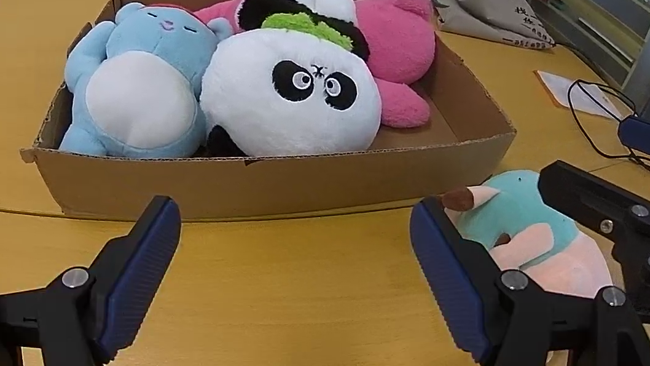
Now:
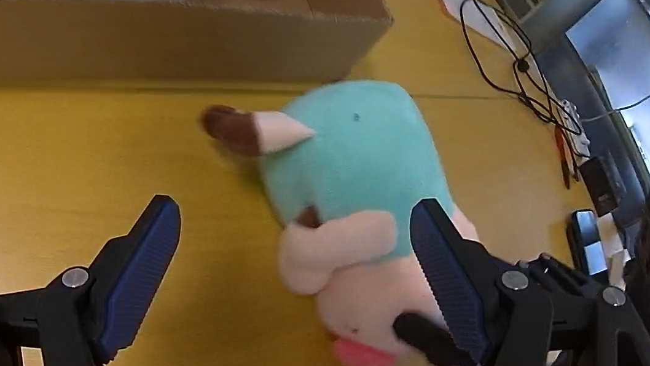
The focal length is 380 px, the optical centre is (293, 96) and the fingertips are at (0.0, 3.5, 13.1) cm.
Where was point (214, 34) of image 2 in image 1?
[401, 168]
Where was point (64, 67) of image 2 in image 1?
[295, 202]
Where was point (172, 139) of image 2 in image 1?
[379, 243]
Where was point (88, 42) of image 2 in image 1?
[317, 184]
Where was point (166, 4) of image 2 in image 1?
[369, 153]
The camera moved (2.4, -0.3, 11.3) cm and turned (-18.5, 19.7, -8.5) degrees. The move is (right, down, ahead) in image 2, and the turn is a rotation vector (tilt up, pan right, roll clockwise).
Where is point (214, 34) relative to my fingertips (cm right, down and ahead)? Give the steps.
Match in image 1: (401, 168)
Lens distortion: too large to triangulate
Depth ~ 21.8 cm
Right of the camera ~ -4.7 cm
Down from the camera ~ -3.6 cm
From the fingertips = (right, down, depth) - fingertips = (-4.7, -3.6, 21.8) - (0.0, 3.5, 13.1) = (-4.7, -7.1, 8.7) cm
If I closed now, would that point be between the fingertips? no
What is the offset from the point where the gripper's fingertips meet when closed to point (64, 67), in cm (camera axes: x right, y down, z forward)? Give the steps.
Match in image 1: (295, 202)
Lens distortion: too large to triangulate
Depth ~ 19.9 cm
Right of the camera ~ -13.9 cm
Down from the camera ~ -1.7 cm
From the fingertips = (right, down, depth) - fingertips = (-13.9, -1.7, 19.9) - (0.0, 3.5, 13.1) = (-13.9, -5.2, 6.8) cm
If I closed now, would that point be between the fingertips? no
